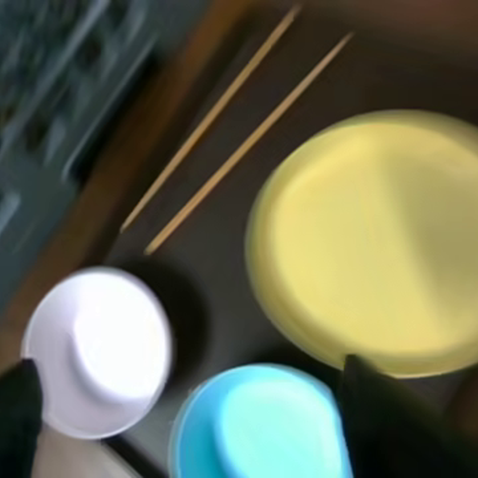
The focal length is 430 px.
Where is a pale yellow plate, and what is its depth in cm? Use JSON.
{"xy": [402, 244], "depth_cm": 31.1}
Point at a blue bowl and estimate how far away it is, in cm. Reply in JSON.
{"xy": [258, 425], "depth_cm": 30.7}
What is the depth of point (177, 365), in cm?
34.4
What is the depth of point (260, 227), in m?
0.333
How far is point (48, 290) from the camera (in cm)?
39.6
